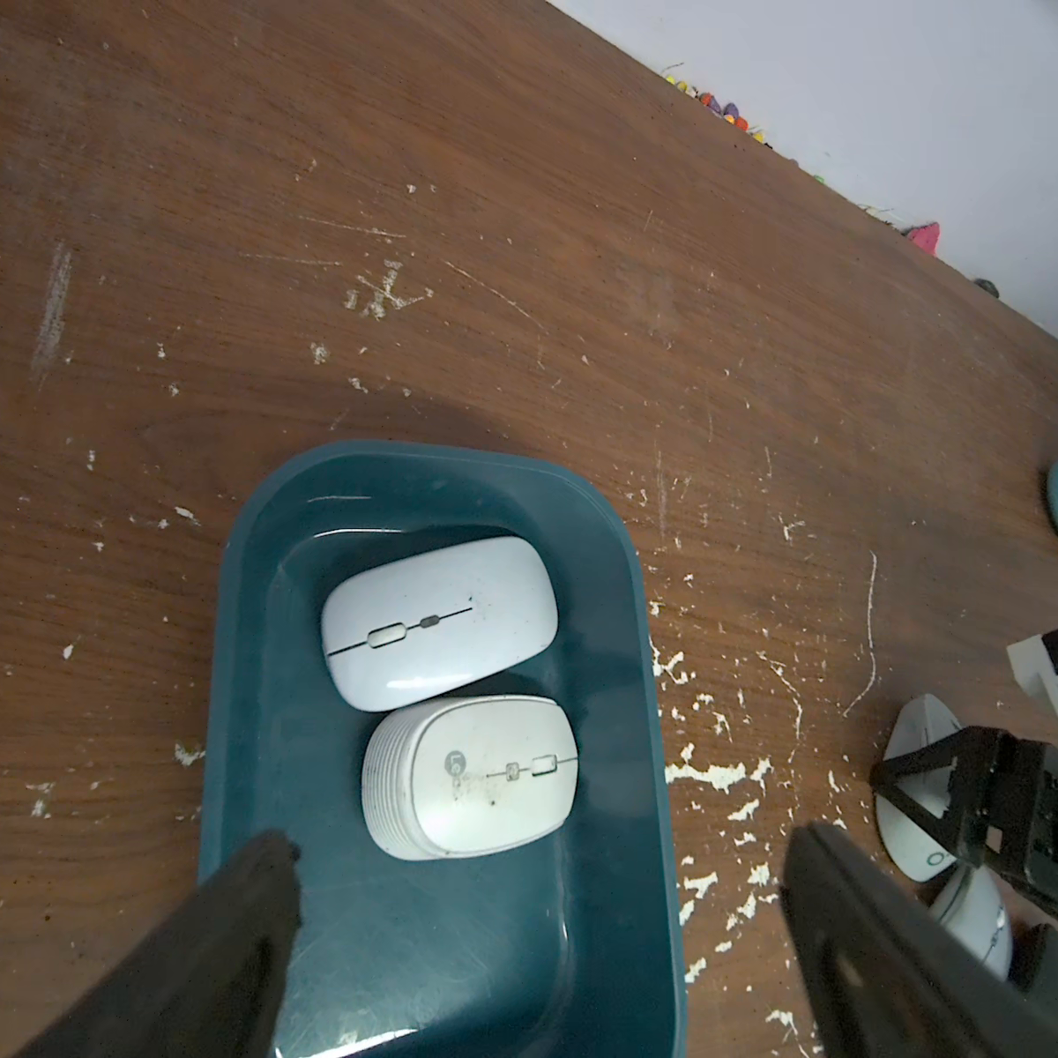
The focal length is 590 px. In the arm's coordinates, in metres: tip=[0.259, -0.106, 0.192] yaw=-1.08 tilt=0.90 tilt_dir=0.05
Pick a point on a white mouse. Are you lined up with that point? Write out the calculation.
White mouse: at (428, 622)
Going straight down, the gripper lands at: (330, 782)
Offset right in the picture ≈ 0.029 m
Offset up in the picture ≈ 0.058 m
Picture right, in the arm's axes = (cos(yaw), sin(yaw)) = (cos(-1.08), sin(-1.08)) = (0.471, -0.882)
Picture up, in the arm's axes = (-sin(yaw), cos(yaw)) = (0.882, 0.471)
Move = offset right × picture right + offset up × picture up = 0.029 × (0.471, -0.882) + 0.058 × (0.882, 0.471) = (0.065, 0.002) m
Goal = tip + move = (0.259, -0.106) + (0.065, 0.002) = (0.324, -0.104) m
Distance to move = √(0.065² + 0.002²) = 0.065 m
Lined up (within 0.02 m)? 0.065 ≥ 0.02, so no
